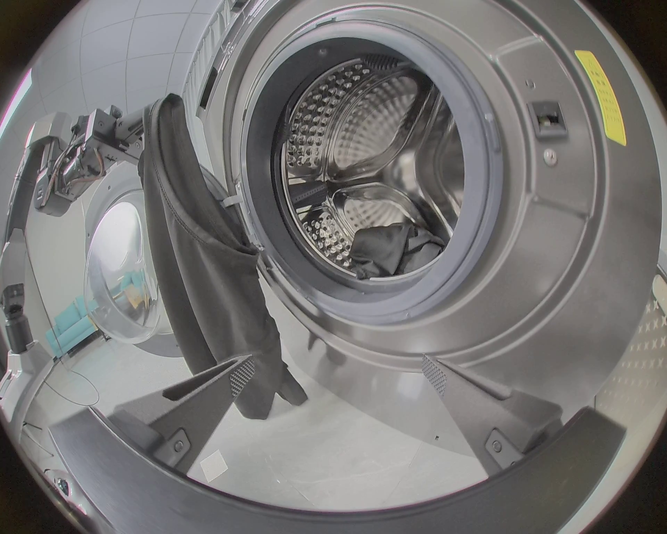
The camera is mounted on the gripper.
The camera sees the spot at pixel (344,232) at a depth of 55.3 centimetres.
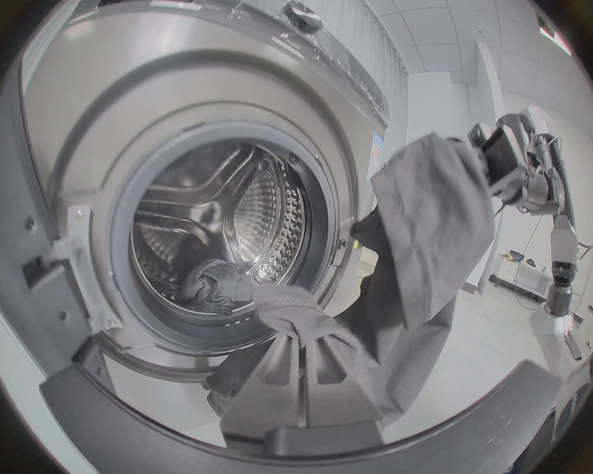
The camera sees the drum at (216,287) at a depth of 29.2 centimetres.
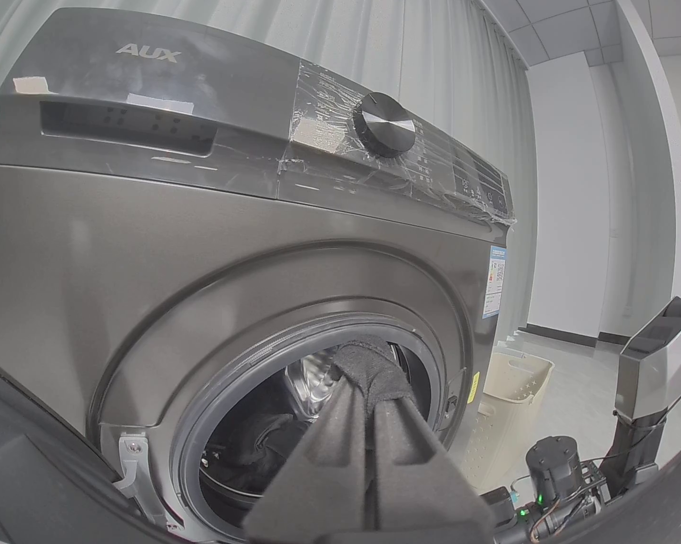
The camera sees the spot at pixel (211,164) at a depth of 14.0 centimetres.
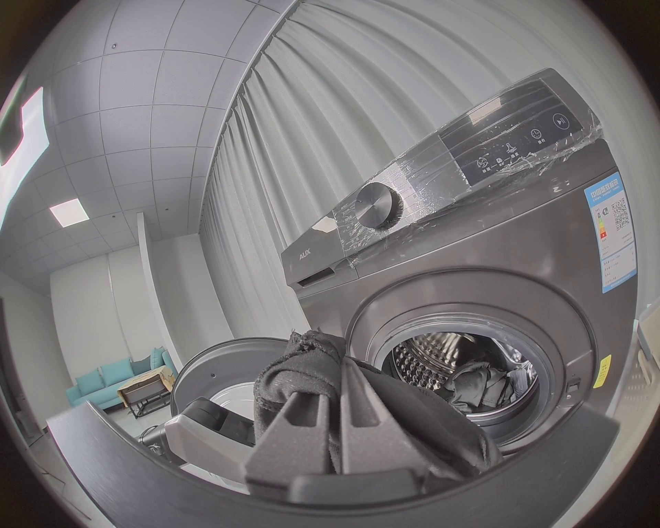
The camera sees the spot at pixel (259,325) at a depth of 206.4 centimetres.
